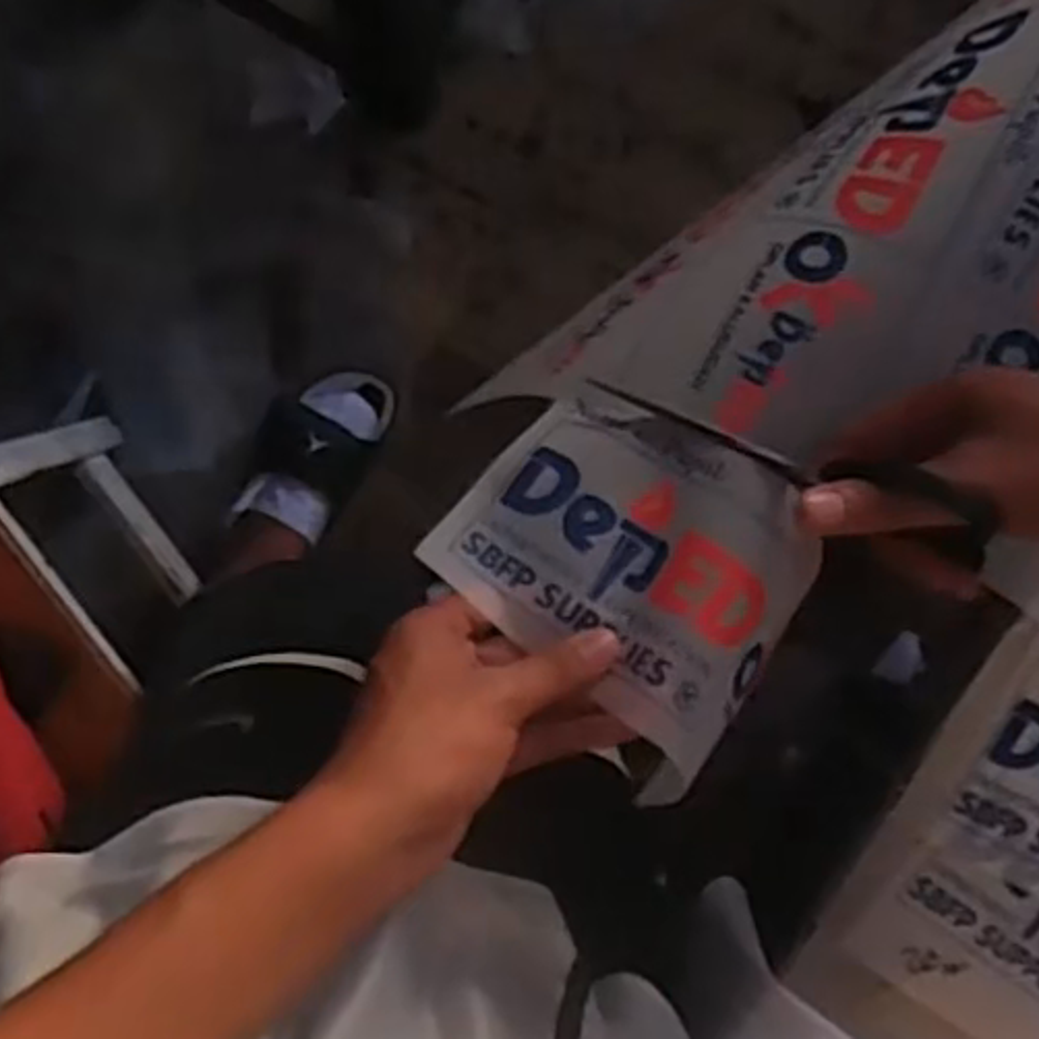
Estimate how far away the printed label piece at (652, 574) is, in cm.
50.7
